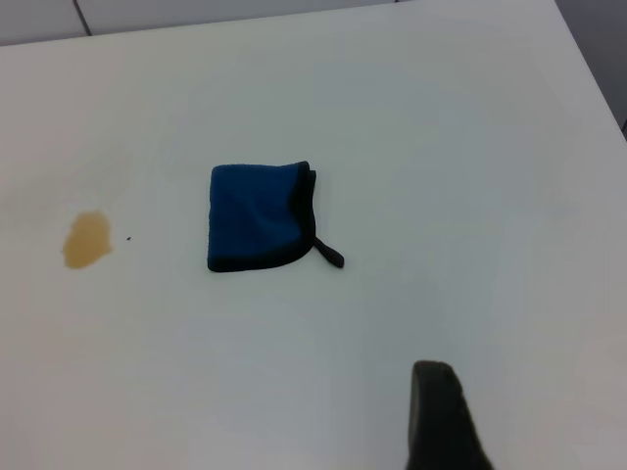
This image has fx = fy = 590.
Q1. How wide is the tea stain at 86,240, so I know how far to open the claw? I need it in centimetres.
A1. Roughly 4.6 cm

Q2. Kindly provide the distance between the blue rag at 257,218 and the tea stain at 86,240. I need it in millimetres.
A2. Roughly 174 mm

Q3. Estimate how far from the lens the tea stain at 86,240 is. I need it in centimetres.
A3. Roughly 60.5 cm

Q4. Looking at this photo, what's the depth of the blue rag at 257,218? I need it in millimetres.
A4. Roughly 597 mm

